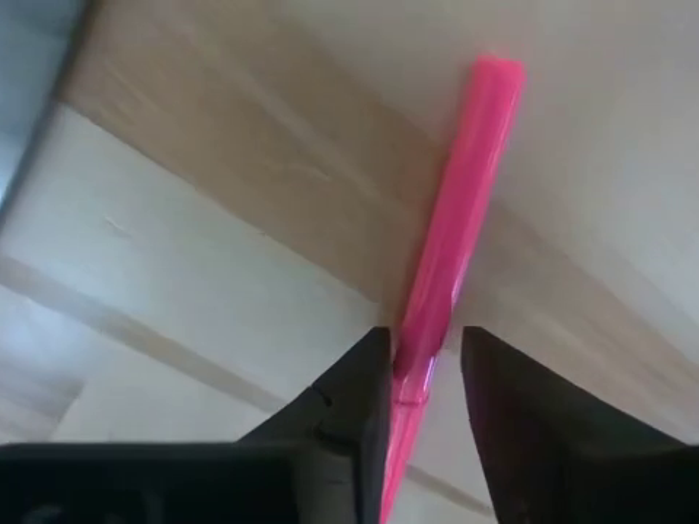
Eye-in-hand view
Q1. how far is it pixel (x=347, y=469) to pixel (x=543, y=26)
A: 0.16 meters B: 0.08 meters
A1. B: 0.08 meters

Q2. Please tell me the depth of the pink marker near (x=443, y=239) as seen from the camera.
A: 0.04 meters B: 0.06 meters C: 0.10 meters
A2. C: 0.10 meters

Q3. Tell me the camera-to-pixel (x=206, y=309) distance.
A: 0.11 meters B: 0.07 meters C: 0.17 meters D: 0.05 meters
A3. A: 0.11 meters

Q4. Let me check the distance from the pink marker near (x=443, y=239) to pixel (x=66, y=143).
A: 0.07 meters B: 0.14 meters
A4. A: 0.07 meters

